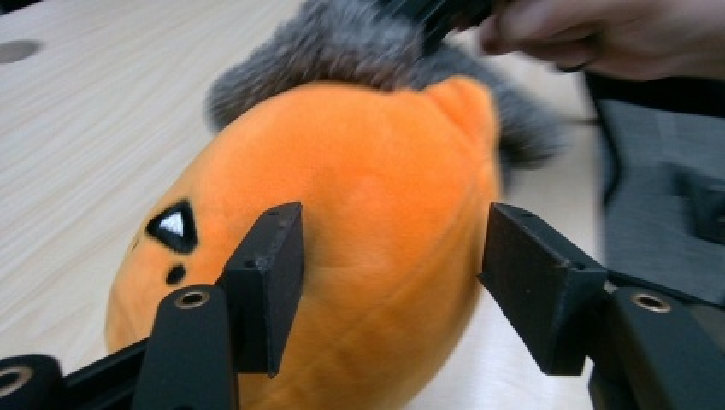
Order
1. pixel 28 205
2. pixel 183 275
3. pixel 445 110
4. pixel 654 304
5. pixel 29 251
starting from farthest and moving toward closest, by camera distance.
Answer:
1. pixel 28 205
2. pixel 29 251
3. pixel 445 110
4. pixel 183 275
5. pixel 654 304

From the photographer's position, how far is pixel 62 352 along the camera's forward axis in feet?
0.545

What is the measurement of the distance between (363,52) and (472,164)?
0.055 meters

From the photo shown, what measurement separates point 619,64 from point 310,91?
17.7 cm

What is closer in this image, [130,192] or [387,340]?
[387,340]

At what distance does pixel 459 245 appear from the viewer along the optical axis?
0.097 metres

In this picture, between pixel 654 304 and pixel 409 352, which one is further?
pixel 409 352

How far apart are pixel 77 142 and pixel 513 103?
28.7cm

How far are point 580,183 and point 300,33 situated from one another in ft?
0.694

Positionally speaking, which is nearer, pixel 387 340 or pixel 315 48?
pixel 387 340

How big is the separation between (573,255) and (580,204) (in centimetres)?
19.3

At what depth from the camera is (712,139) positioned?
4.619 ft

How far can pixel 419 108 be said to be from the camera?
122 mm

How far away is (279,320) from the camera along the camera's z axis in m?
0.074

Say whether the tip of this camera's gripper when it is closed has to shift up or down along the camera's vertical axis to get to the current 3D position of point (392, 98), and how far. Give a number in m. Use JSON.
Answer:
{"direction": "up", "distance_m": 0.043}

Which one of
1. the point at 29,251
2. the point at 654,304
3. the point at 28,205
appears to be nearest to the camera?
the point at 654,304

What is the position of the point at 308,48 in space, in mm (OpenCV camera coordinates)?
(-19, -55, 131)

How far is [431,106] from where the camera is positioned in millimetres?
124

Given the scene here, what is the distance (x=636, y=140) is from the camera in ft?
4.587

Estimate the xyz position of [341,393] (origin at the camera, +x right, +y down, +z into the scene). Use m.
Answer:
(-0.006, 0.051, 0.099)

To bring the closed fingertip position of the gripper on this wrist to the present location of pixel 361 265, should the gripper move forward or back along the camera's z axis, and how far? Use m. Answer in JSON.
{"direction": "back", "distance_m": 0.021}

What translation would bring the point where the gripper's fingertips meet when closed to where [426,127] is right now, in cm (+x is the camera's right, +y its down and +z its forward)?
(1.1, -3.2, 0.5)

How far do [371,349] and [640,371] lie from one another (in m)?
0.066

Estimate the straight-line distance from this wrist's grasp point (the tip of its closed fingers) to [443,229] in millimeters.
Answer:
20

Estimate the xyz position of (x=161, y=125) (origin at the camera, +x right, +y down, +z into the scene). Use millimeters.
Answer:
(-151, -60, 277)

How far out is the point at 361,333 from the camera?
0.099 metres

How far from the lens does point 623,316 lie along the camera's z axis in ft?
0.196
